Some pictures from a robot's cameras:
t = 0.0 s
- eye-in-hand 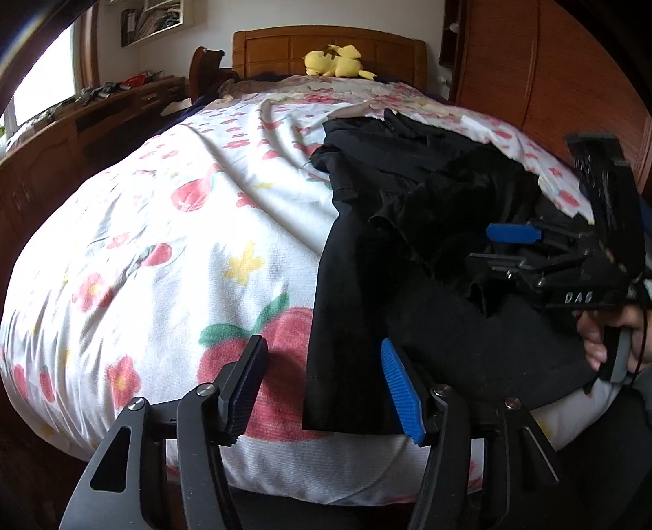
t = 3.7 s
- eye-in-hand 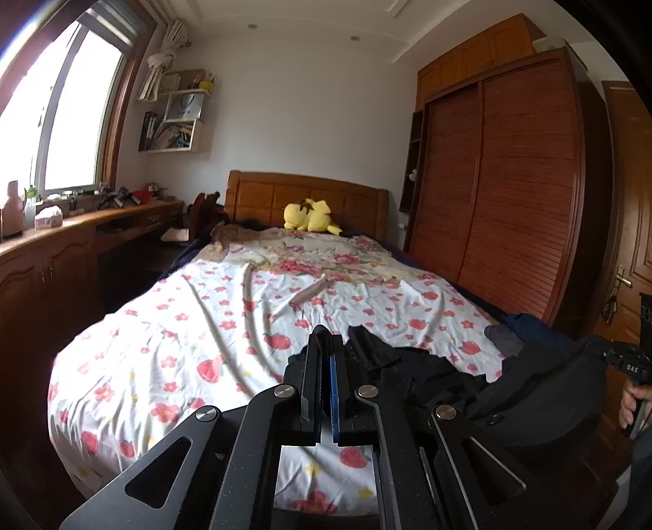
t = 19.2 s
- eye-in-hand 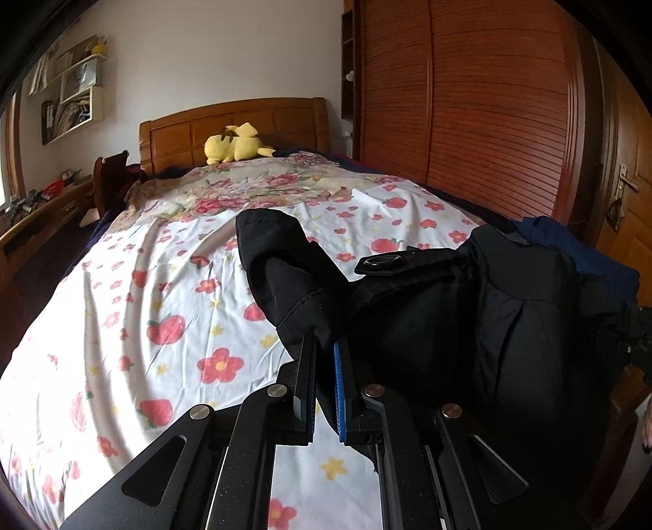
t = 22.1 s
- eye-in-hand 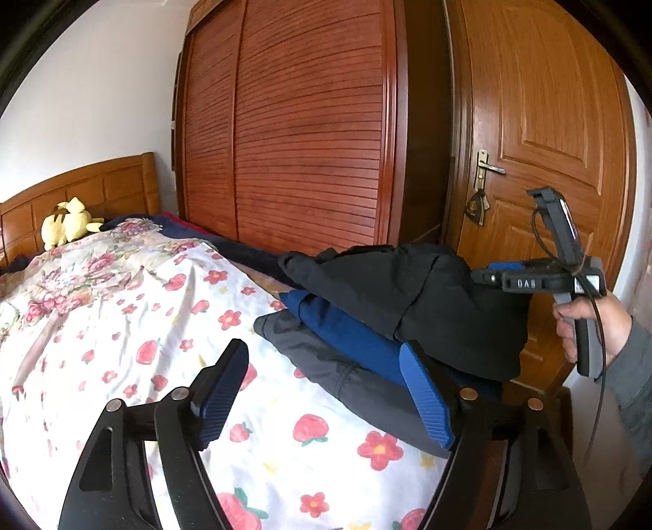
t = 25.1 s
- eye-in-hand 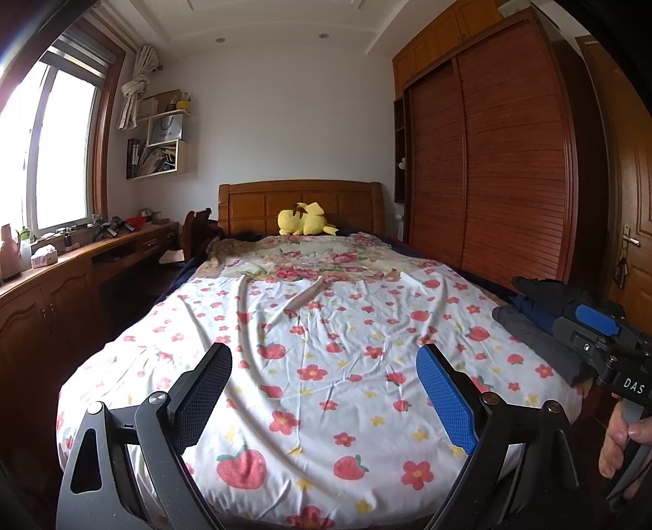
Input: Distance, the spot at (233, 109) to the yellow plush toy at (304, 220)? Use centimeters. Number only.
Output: 138.0
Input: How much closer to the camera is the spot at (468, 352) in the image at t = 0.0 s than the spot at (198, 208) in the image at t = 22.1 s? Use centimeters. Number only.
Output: 114.4
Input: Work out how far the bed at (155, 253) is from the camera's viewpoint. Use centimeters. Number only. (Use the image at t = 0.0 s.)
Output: 20.5
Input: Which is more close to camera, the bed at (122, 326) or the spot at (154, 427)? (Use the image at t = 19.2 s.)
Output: spot at (154, 427)
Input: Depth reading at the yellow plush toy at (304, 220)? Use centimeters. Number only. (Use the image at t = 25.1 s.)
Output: 200.5
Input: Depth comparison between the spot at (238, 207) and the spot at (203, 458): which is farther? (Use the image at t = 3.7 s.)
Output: spot at (238, 207)
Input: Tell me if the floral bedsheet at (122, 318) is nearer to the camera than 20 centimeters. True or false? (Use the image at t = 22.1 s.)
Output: False
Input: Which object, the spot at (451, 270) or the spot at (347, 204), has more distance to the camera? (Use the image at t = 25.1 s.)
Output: spot at (347, 204)
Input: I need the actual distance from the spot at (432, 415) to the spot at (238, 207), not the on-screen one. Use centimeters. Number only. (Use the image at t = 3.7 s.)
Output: 257.4
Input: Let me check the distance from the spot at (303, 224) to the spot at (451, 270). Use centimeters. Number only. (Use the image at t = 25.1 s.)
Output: 124.3
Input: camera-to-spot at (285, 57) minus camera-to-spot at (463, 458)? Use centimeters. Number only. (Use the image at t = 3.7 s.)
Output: 184.6
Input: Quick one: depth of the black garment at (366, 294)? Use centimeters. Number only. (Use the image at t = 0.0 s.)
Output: 14.5
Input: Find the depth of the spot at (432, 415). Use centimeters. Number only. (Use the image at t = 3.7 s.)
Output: 6.7
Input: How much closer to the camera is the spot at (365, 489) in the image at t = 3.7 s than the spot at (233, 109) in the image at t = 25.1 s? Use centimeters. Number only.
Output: 173.4
